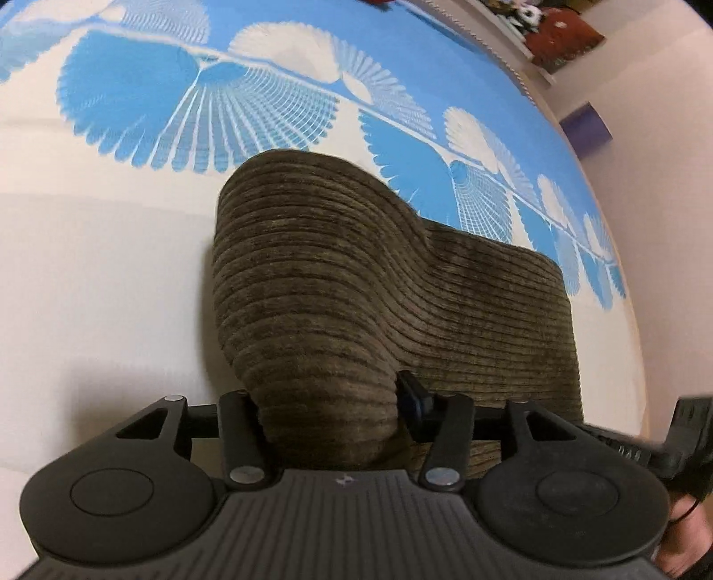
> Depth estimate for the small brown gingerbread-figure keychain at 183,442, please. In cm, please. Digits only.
not visible
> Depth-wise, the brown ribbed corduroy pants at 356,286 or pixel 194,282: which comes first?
brown ribbed corduroy pants at 356,286
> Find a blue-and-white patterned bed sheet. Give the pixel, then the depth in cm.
89,267, 14.1 centimeters
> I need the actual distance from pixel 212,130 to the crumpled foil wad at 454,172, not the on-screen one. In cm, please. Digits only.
not in view
